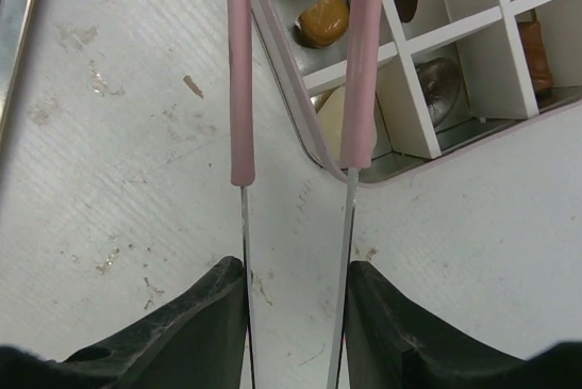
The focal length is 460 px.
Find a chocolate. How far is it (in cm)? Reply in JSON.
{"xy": [321, 23], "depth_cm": 20.6}
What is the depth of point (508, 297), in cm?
27.4
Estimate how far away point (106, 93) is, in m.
0.216
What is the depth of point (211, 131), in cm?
22.7
